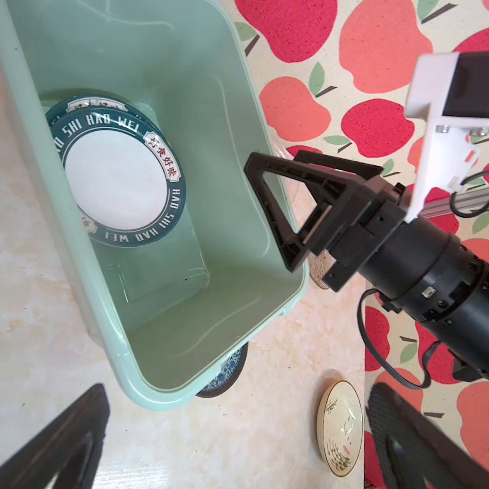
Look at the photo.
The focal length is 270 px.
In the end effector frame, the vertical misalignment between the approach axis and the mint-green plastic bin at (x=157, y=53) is 13.1 centimeters up.
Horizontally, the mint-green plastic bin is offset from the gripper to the left.
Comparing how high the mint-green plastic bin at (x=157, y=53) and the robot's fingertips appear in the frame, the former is higher.
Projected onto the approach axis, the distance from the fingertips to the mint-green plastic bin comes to 36.7 centimeters.
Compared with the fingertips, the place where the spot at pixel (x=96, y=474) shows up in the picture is lower.
